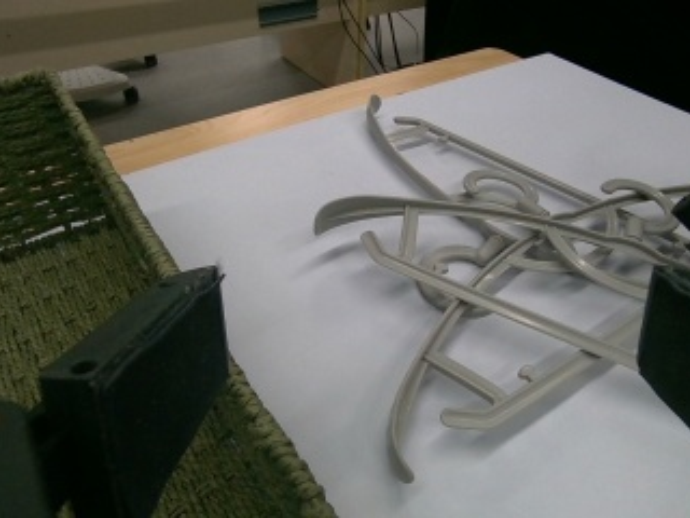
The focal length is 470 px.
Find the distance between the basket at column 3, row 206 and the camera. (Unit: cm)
The basket at column 3, row 206 sits 32.2 cm from the camera.
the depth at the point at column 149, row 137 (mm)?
In this image, the depth of the point at column 149, row 137 is roughly 494 mm.
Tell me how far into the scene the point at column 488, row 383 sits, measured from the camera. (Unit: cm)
The distance from the camera to the point at column 488, row 383 is 26.0 cm.
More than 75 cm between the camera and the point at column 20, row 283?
No
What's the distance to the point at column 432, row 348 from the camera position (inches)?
The camera is separated from the point at column 432, row 348 by 10.7 in.
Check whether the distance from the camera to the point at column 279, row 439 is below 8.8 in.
Yes
